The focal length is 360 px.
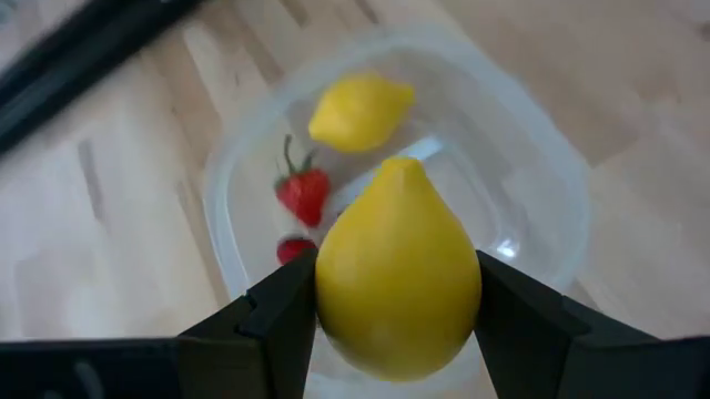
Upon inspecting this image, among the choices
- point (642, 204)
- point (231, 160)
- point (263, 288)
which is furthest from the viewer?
point (231, 160)

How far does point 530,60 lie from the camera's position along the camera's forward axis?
25.4 centimetres

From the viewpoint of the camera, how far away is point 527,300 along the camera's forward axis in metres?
0.07

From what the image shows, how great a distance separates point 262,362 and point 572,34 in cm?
29.2

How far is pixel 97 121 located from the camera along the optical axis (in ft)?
1.15

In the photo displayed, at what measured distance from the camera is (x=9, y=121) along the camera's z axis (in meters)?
0.37

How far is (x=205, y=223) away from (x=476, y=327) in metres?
0.23

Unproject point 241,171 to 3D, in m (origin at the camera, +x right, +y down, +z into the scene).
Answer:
(-0.087, -0.024, 0.269)

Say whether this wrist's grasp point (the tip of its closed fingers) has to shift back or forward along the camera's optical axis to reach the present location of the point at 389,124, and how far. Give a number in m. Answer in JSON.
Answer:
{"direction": "forward", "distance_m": 0.095}

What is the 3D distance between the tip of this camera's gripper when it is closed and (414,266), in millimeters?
27

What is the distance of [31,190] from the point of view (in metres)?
0.36

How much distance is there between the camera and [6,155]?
0.39 m

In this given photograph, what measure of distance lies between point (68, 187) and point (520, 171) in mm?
398

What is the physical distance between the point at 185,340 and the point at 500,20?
1.003 feet

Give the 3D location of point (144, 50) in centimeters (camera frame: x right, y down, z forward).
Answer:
(-21.3, -15.4, 35.6)

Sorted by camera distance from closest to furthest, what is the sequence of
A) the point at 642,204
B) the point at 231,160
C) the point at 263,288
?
1. the point at 263,288
2. the point at 642,204
3. the point at 231,160

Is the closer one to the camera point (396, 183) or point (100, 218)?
point (396, 183)

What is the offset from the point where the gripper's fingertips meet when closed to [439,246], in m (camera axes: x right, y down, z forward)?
(0.009, -0.009, -0.024)

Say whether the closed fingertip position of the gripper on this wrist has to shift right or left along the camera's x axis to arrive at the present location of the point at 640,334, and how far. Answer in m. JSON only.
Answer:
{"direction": "right", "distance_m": 0.038}

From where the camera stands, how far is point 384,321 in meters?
0.08

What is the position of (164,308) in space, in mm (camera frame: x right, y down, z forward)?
(-145, 79, 268)

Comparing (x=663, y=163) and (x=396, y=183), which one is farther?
(x=663, y=163)

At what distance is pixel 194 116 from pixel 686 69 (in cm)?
35.4

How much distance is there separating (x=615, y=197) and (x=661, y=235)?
0.101 feet

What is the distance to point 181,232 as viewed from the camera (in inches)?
11.07

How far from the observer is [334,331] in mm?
92

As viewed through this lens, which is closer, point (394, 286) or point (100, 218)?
point (394, 286)
